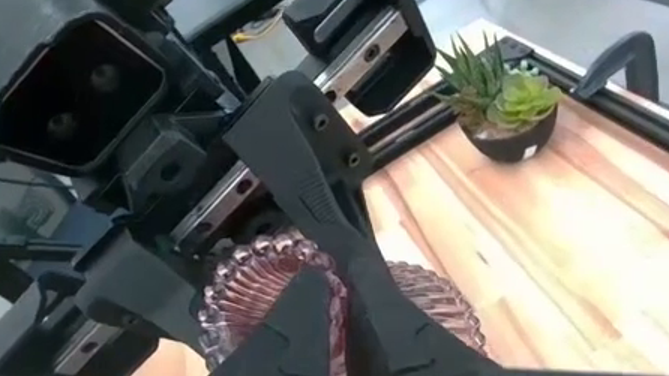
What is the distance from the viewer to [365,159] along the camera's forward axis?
0.548ft

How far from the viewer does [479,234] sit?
54.1 centimetres

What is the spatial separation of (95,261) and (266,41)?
3.36 meters

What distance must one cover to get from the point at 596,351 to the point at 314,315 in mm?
418

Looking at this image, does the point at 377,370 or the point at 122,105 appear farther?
the point at 122,105

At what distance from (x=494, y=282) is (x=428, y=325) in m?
0.45

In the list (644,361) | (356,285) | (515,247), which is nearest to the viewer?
(356,285)

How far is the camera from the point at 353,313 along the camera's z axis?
3.27 inches

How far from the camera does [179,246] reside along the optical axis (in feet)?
0.51

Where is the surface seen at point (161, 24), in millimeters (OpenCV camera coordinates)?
(-49, -46, 133)

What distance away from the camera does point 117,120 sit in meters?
0.14

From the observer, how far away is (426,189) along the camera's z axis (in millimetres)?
619

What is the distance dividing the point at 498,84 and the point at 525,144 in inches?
2.84

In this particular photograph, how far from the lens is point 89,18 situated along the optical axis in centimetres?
11.1

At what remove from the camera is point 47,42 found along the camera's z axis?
10.7 cm

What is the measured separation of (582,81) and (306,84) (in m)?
0.53

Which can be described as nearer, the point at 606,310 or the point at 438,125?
the point at 606,310

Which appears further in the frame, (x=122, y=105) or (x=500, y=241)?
(x=500, y=241)

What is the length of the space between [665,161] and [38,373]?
0.56 metres

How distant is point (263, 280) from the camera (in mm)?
118

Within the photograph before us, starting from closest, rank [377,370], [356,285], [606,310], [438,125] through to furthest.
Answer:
[377,370], [356,285], [606,310], [438,125]

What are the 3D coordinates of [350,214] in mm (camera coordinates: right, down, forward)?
(4, 8, 145)

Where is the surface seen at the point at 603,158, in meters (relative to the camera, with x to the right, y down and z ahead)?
(0.280, -0.031, 0.539)
